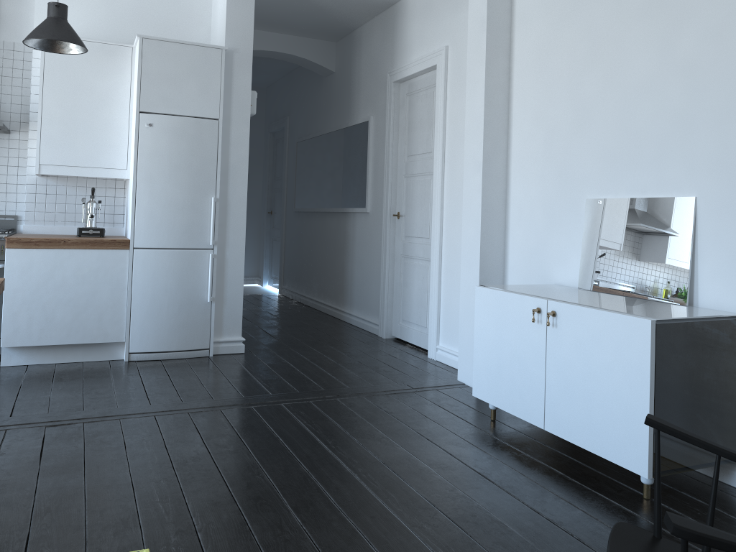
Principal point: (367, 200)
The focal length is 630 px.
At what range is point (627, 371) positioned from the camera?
255 centimetres

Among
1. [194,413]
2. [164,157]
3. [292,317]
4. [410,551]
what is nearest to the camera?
[410,551]

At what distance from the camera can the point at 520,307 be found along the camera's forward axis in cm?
319

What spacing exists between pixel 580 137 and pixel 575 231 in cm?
54

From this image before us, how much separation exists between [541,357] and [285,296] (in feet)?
19.3

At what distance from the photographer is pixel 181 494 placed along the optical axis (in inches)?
95.9

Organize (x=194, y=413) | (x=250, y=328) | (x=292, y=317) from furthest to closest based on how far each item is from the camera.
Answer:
(x=292, y=317) > (x=250, y=328) > (x=194, y=413)

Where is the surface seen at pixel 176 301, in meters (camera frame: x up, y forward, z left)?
(-0.75, 4.68, 1.42)

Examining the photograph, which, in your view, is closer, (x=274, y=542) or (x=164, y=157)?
(x=274, y=542)

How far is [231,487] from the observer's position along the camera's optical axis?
252cm

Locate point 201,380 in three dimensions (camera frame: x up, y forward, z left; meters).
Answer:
(-1.17, 4.11, 1.08)

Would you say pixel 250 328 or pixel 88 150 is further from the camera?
pixel 250 328

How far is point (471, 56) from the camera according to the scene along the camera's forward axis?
4.34m

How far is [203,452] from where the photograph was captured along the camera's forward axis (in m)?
2.88

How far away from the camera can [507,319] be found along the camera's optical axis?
3276mm

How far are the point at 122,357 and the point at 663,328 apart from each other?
701 cm

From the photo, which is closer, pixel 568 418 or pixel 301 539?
pixel 301 539

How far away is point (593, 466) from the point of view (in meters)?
2.87

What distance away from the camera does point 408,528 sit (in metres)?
2.23

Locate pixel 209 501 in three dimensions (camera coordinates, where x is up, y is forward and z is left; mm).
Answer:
(-1136, 2390, 598)

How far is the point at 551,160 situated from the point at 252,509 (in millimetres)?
2568

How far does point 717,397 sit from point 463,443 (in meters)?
6.98

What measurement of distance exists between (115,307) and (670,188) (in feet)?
12.1
